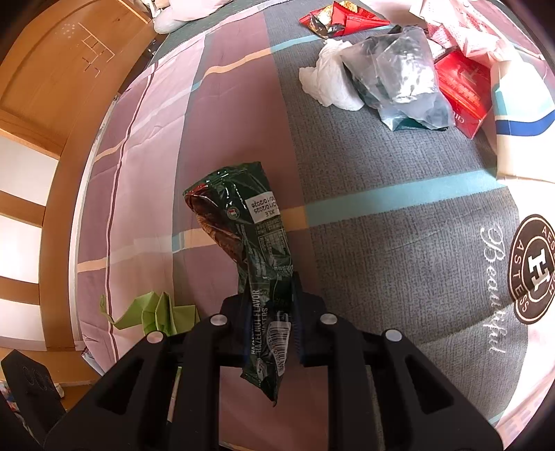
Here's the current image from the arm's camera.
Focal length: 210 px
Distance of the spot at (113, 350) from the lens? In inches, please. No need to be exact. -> About 8 in.
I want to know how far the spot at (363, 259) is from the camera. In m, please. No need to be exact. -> Depth: 0.12 m.
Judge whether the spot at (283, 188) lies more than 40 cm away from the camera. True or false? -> False
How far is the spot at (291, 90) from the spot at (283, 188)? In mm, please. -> Close to 96 mm.
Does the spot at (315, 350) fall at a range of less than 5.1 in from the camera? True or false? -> True
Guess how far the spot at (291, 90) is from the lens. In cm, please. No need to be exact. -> I'd say 16 cm.
